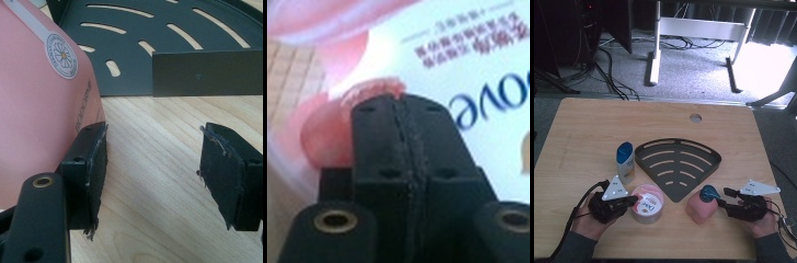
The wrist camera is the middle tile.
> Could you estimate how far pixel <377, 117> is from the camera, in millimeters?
~101mm
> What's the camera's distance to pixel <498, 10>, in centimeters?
~13.7cm
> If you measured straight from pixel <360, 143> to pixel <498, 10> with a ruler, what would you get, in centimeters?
~6.5cm
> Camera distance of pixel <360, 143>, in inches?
~3.6in
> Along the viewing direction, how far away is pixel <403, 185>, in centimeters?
~8.0cm
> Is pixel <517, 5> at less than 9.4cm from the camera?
no
